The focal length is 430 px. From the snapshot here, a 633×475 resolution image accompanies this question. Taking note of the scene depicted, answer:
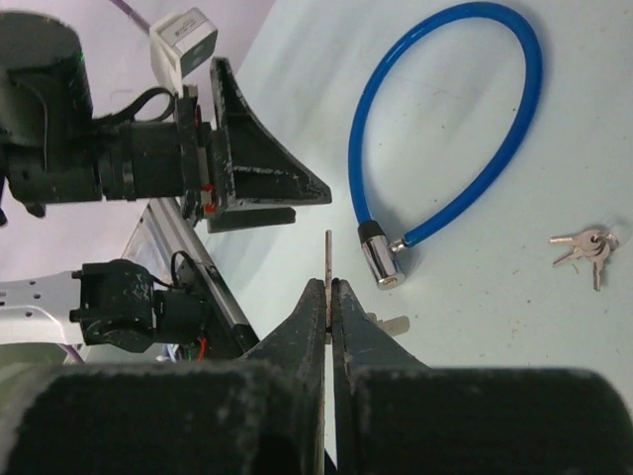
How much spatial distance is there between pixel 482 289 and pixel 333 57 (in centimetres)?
32.2

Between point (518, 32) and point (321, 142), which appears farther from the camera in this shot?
point (321, 142)

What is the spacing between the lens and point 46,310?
1.363ft

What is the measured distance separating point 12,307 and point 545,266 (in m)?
0.461

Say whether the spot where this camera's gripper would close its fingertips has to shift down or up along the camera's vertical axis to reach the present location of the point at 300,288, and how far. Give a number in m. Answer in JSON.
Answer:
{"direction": "down", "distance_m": 0.034}

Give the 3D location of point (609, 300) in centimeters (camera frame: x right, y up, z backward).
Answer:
(17.5, -3.7, -24.5)

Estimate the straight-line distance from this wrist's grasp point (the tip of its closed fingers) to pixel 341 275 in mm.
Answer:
254

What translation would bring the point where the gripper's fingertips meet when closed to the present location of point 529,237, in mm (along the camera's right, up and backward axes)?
(142, 17, -137)

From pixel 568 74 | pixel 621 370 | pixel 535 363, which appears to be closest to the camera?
pixel 621 370

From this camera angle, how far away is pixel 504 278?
292 millimetres

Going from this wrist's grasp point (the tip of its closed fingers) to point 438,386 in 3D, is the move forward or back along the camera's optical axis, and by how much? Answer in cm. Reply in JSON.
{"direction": "back", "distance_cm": 11.6}

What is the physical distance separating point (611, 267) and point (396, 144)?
0.205 metres

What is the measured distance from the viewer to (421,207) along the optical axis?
355mm

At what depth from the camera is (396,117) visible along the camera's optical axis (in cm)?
40.0

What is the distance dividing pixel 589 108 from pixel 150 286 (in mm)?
441

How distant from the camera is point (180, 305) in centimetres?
50.2

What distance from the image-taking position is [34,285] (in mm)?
428

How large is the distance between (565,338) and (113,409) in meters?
0.286

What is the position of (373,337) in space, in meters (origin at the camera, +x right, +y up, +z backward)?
(0.012, -0.022, -0.092)

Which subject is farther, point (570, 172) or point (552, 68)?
point (552, 68)

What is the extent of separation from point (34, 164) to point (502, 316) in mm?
322

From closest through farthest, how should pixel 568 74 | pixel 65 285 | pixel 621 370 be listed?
1. pixel 621 370
2. pixel 568 74
3. pixel 65 285

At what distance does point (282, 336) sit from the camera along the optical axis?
3.63 inches

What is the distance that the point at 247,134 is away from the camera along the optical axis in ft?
0.961

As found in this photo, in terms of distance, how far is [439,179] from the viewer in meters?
0.350

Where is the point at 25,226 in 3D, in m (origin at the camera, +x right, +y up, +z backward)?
(-0.460, 0.018, -0.684)

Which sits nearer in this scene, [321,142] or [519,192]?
[519,192]
